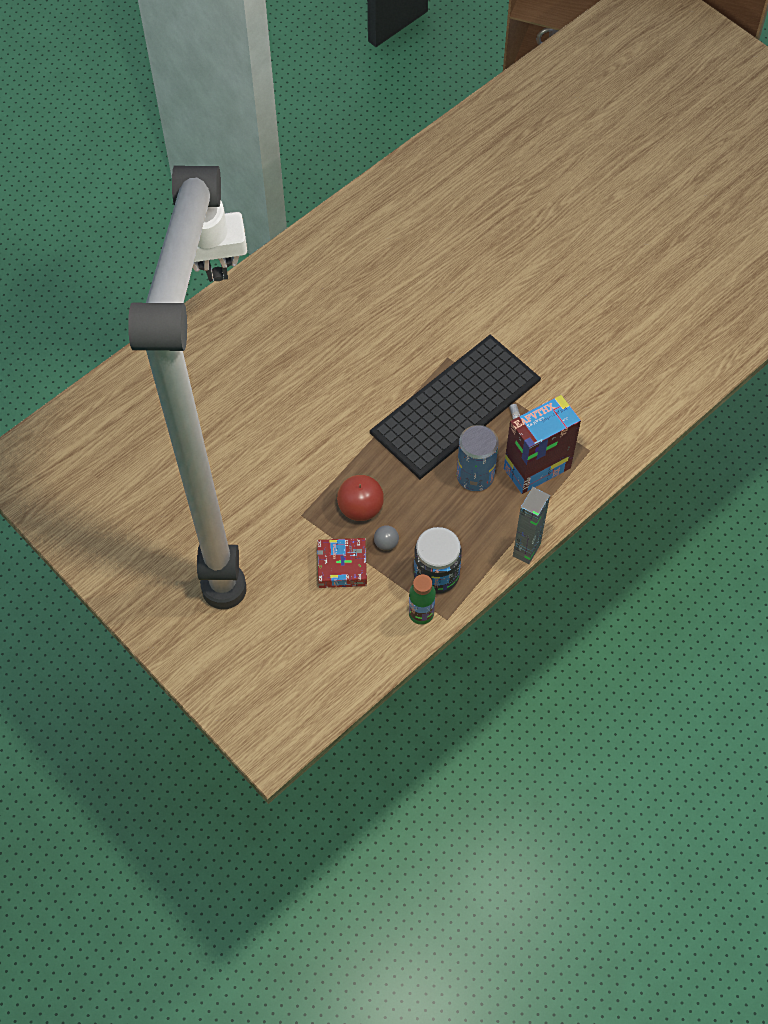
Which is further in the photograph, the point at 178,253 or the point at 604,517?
the point at 604,517

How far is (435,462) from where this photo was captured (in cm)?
266.7

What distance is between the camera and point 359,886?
3.166 meters

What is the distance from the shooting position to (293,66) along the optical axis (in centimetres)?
423.0

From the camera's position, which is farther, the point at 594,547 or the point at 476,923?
the point at 594,547

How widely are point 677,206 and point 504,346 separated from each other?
18.96 inches

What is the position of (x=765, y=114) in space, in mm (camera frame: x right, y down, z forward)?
(764, -796, 3057)

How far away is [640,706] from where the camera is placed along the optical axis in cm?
334.9

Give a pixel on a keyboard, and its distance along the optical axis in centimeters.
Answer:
(454, 405), 271.8 centimeters

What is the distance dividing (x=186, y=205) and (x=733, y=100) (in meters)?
1.471

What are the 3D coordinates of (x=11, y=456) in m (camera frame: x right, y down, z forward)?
(-0.657, -0.098, 2.693)

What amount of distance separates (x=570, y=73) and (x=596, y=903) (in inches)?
67.06

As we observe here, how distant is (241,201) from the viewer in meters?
3.743

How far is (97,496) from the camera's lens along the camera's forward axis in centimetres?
265.5

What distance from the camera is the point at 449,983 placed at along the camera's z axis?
3.075 meters

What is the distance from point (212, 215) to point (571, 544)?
1.580m

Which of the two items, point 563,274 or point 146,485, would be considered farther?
point 563,274

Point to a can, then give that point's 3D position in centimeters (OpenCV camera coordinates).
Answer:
(477, 457), at (15.6, -9.1, 255.0)

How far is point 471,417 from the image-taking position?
270.6 centimetres
